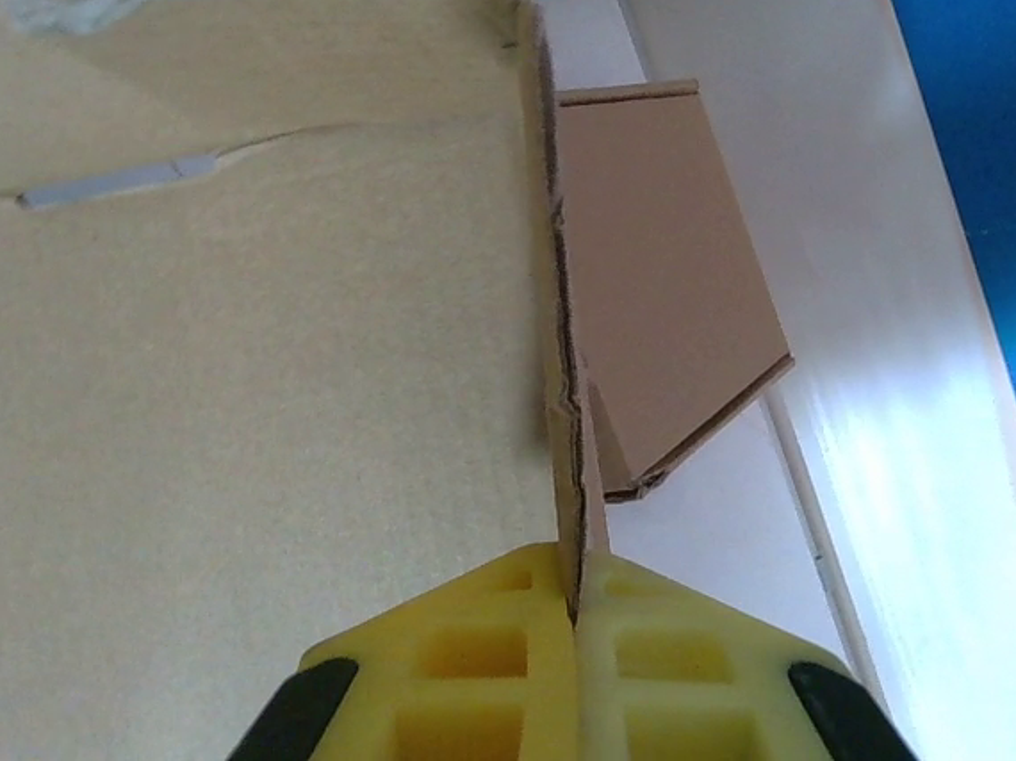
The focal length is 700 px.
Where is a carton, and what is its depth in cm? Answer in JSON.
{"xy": [665, 316], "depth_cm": 29.4}
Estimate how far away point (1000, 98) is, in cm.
35.0
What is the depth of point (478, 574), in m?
0.082
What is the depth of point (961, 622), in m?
0.443
